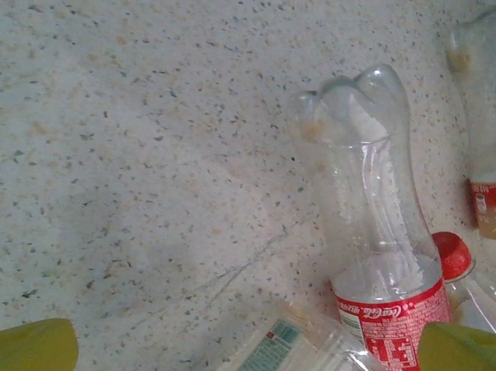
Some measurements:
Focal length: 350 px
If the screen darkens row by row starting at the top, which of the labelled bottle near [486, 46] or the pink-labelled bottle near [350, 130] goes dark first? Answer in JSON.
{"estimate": "the labelled bottle"}
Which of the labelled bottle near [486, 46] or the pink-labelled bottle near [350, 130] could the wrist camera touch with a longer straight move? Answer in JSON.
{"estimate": "the labelled bottle"}
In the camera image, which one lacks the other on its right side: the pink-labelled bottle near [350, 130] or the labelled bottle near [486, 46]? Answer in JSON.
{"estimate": "the labelled bottle"}
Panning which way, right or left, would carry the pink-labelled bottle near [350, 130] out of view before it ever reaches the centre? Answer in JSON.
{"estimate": "left"}
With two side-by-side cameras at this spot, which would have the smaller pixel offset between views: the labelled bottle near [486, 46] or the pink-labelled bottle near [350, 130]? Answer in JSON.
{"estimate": "the labelled bottle"}
